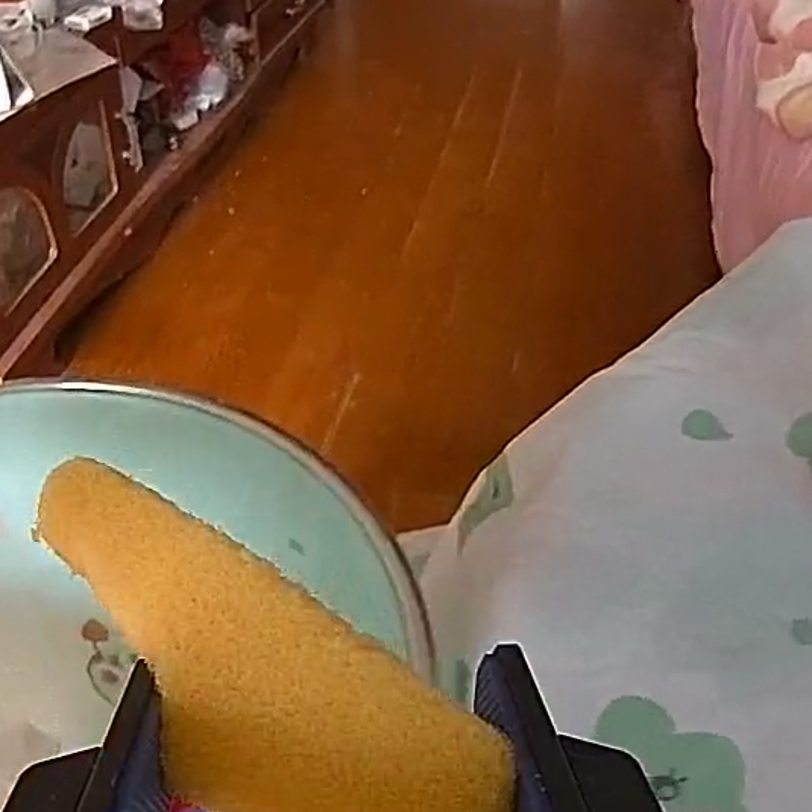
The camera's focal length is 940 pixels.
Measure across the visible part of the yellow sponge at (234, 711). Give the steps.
Real size ~ 3.0 cm
Edges: (177, 792), (314, 600)
Size in pixels = sqrt((314 - 177)**2 + (792 - 600)**2) = 236 px
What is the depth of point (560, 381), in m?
1.21
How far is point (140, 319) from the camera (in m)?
1.33
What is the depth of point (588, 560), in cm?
21.6
